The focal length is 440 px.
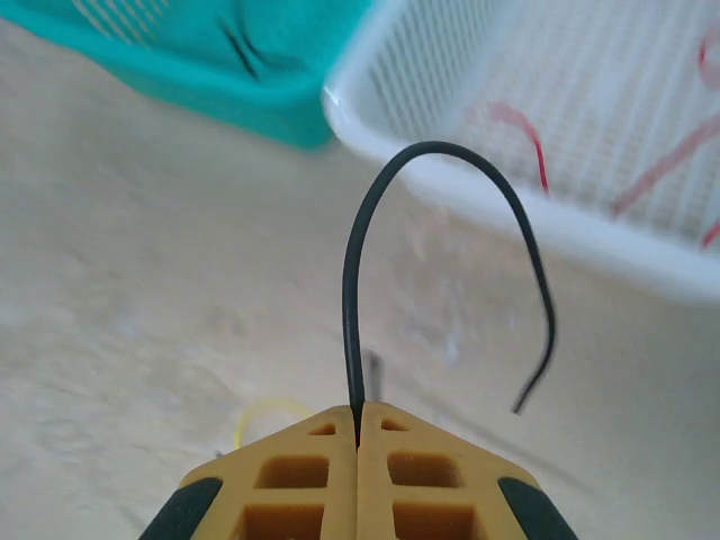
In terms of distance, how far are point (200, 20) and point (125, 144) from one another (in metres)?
0.139

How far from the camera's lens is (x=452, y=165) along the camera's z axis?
7.84 inches

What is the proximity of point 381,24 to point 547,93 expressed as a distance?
151mm

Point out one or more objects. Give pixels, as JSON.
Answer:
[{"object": "black cable", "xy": [366, 212]}]

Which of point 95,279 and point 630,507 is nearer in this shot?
point 630,507

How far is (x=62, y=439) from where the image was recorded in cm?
28.7

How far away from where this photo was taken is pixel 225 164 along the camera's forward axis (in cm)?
34.9

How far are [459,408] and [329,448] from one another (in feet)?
0.677

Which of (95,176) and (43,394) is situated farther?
(95,176)

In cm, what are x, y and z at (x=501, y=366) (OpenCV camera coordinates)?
(8.7, 6.0, 26.7)

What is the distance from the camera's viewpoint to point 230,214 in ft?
1.089

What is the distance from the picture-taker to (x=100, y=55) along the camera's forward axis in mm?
263

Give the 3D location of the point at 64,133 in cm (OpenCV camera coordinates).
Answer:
(-25.7, -11.8, 38.6)

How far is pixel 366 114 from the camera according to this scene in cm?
23.8

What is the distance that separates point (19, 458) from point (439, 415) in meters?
0.273

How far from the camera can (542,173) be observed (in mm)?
300

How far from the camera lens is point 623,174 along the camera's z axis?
0.293 metres

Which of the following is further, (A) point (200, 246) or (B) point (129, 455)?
(A) point (200, 246)
